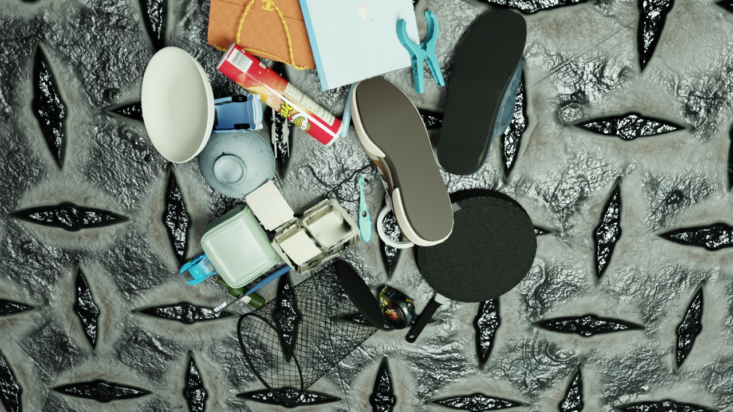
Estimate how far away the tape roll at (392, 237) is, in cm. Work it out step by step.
Edges: (384, 206), (410, 247)
Actual size across the view ≈ 9.0 cm
Size in pixels = √((410 - 384)² + (247 - 206)²) = 49 px
Focal length ≈ 530 px
Distance = focal length × actual size / size in pixels = 530 × 9.0 / 49 = 97.3 cm
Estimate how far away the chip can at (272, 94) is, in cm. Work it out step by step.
Edges: (224, 54), (338, 136)
Actual size across the view ≈ 22.7 cm
Size in pixels = √((338 - 224)² + (136 - 54)²) = 140 px
Distance = focal length × actual size / size in pixels = 530 × 22.7 / 140 = 85.9 cm
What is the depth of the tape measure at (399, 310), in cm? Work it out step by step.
Edges: (391, 287), (391, 328)
Actual size across the view ≈ 7.9 cm
Size in pixels = 328 - 287 = 41 px
Distance = focal length × actual size / size in pixels = 530 × 7.9 / 41 = 102.1 cm
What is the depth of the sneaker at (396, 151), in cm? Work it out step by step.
Edges: (367, 78), (442, 242)
Actual size across the view ≈ 30.4 cm
Size in pixels = √((442 - 367)² + (242 - 78)²) = 180 px
Distance = focal length × actual size / size in pixels = 530 × 30.4 / 180 = 89.5 cm
